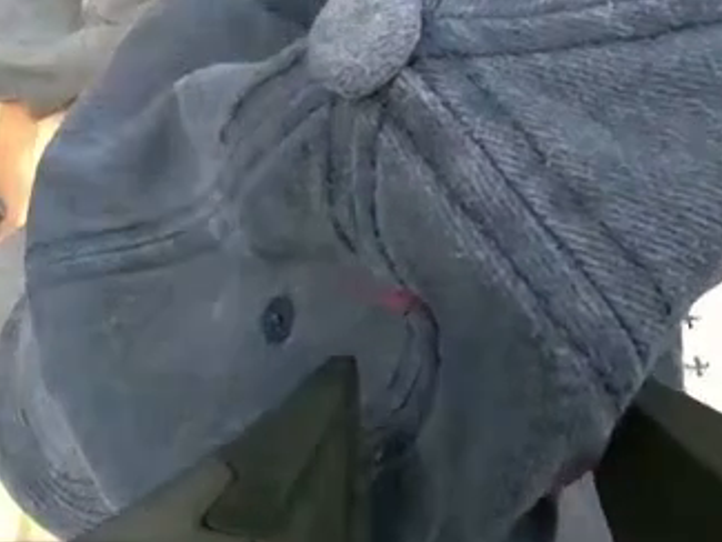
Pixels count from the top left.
[request] I want to know how far the top hat seen at (467, 165) is from the camera. Give it in centimeters.
[reply] 9 centimeters
[request] Please determine how far apart the top hat seen at (467, 165) and the surface at (7, 85) are. Give it in centimeters.
[reply] 59 centimeters
[request] How far away from the viewer does the surface at (696, 41) sit in centimeters?
[reply] 8 centimeters
